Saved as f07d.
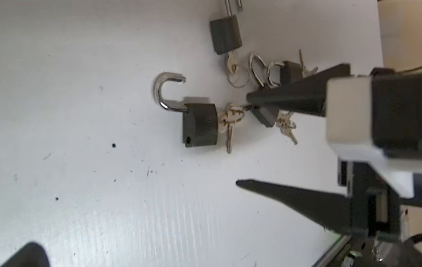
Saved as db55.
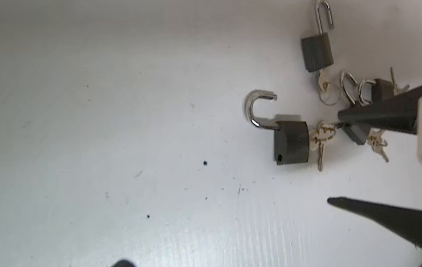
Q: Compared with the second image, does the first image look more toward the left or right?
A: right
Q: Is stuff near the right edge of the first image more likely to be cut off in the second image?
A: yes
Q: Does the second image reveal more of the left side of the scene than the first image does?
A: yes
